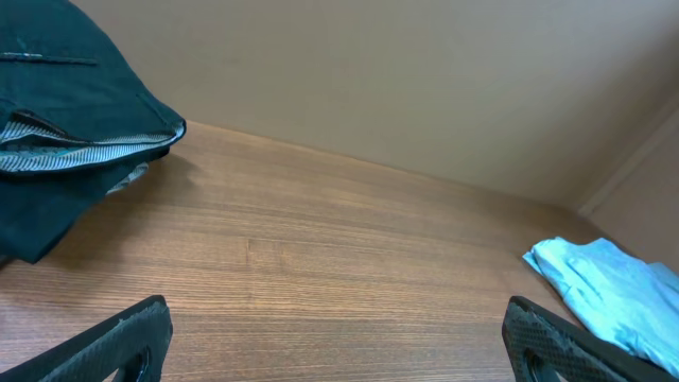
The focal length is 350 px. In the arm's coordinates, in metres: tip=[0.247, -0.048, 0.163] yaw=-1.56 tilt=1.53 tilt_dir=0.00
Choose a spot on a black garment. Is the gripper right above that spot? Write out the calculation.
Black garment: at (71, 88)
Going straight down, the gripper lands: below the image
Offset right in the image ≈ -0.221 m
Offset up in the image ≈ 0.235 m
Image right, in the arm's axes = (cos(yaw), sin(yaw)) = (cos(-1.56), sin(-1.56)) = (0.011, -1.000)
Image up, in the arm's axes = (-sin(yaw), cos(yaw)) = (1.000, 0.011)
Move = offset right × image right + offset up × image up = -0.221 × (0.011, -1.000) + 0.235 × (1.000, 0.011) = (0.233, 0.224) m
New position = tip + move = (0.247, -0.048) + (0.233, 0.224) = (0.480, 0.176) m
Length of the move = √(0.233² + 0.224²) = 0.323 m
Lined up (within 0.02 m)? 0.323 ≥ 0.02, so no
